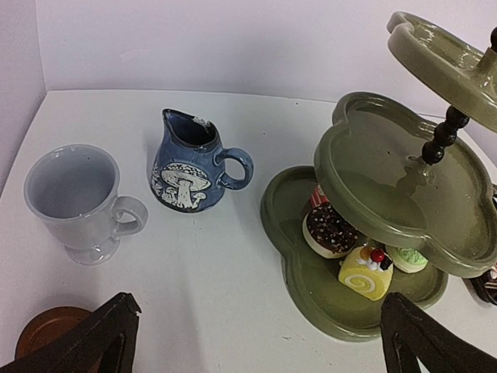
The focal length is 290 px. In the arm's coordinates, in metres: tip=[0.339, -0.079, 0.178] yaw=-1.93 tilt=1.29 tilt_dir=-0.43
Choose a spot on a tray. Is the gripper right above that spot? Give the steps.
Tray: pixel (345, 315)
Where the gripper would land: (210, 369)
Offset right in the picture ≈ 0.136 m
Offset up in the picture ≈ 0.060 m
Picture right, in the arm's axes = (cos(yaw), sin(yaw)) = (cos(-1.93), sin(-1.93)) = (-0.352, -0.936)
Picture up, in the arm's axes = (-sin(yaw), cos(yaw)) = (0.936, -0.352)
Move = offset right × picture right + offset up × picture up = 0.136 × (-0.352, -0.936) + 0.060 × (0.936, -0.352) = (0.008, -0.148) m
New position = tip + move = (0.339, -0.079) + (0.008, -0.148) = (0.347, -0.227) m
Length of the move = √(0.008² + (-0.148)²) = 0.148 m
Lined up (within 0.02 m)? 0.148 ≥ 0.02, so no
